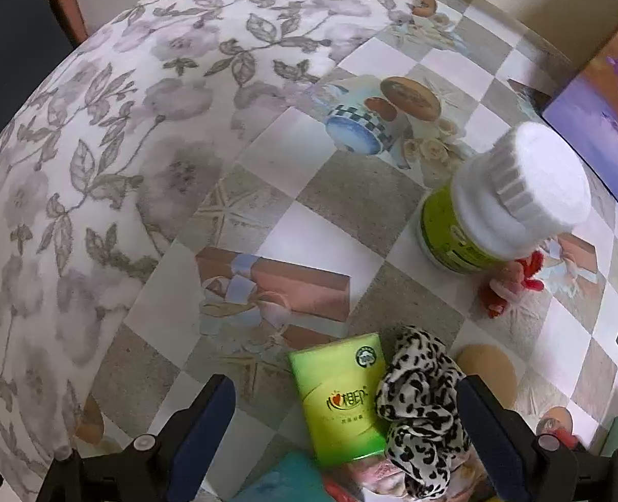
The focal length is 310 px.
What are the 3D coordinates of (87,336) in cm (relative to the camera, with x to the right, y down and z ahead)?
(-14.7, 4.9, 16.1)

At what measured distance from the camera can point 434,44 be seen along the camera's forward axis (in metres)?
0.249

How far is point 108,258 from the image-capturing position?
0.576 ft

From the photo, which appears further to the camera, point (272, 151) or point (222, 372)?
point (272, 151)

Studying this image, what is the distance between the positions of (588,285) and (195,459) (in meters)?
0.304

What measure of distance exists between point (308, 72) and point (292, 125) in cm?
5.8

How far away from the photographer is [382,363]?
0.471 ft

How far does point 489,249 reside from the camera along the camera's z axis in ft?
0.425

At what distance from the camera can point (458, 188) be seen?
0.133 m

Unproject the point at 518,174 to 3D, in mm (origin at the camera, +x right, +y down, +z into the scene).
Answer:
(76, -31, 95)

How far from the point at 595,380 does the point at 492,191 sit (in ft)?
0.742

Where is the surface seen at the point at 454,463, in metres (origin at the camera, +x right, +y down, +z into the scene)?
(0.067, 0.098, 0.110)

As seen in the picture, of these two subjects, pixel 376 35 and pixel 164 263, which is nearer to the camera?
pixel 164 263

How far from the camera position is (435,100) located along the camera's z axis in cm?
22.4

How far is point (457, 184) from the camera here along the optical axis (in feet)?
0.443

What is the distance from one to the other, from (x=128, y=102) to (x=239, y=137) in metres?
0.116

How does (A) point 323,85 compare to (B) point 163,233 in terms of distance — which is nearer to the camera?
(B) point 163,233

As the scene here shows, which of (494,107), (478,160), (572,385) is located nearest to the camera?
(478,160)

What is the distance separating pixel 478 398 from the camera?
0.084 meters

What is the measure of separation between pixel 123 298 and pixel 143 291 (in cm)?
1.6

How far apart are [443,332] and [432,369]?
5.0 centimetres

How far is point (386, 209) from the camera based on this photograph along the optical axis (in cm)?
19.4

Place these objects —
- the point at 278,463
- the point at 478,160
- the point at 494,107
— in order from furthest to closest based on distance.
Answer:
the point at 494,107 → the point at 278,463 → the point at 478,160
